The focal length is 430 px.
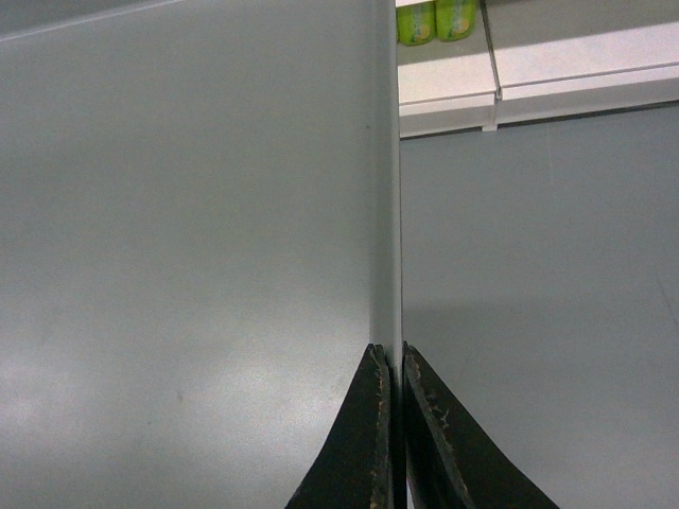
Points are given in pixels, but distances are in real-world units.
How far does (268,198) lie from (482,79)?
1053mm

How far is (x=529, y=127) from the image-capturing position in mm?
1124

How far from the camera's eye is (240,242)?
128 millimetres

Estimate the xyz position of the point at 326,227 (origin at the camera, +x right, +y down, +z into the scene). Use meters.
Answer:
(-0.005, -0.010, 0.122)

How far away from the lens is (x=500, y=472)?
63mm

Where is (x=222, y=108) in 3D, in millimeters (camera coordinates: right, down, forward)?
(-43, -55, 150)

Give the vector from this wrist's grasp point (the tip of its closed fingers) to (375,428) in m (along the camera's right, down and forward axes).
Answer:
(-0.004, 0.005, -0.031)

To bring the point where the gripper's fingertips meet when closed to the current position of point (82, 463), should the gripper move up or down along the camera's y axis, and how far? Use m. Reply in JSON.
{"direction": "down", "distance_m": 0.032}

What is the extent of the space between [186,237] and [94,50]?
0.362ft

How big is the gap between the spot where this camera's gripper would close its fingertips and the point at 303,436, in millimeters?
27

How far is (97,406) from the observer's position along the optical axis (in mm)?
120

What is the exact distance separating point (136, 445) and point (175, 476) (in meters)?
0.015

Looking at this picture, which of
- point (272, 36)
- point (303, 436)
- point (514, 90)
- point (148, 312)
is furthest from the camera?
point (514, 90)

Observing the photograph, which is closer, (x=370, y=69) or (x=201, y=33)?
(x=370, y=69)

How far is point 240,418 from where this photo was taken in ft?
0.355

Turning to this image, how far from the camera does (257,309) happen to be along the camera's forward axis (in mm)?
119

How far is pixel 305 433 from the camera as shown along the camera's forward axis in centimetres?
10.3

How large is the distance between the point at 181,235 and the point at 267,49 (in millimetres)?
76

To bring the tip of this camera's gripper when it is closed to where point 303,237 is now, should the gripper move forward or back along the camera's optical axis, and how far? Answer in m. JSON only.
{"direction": "forward", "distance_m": 0.022}

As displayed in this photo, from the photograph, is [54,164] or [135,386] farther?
[54,164]

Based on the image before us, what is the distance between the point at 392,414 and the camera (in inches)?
3.34

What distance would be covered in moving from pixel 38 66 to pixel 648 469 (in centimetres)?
102.4

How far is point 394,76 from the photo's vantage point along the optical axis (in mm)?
125

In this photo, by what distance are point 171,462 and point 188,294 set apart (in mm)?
46

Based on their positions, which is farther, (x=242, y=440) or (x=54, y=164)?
(x=54, y=164)

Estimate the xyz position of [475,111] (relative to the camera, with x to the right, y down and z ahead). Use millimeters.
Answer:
(331, -385, 1069)

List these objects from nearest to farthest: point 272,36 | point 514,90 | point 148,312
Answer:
point 148,312, point 272,36, point 514,90
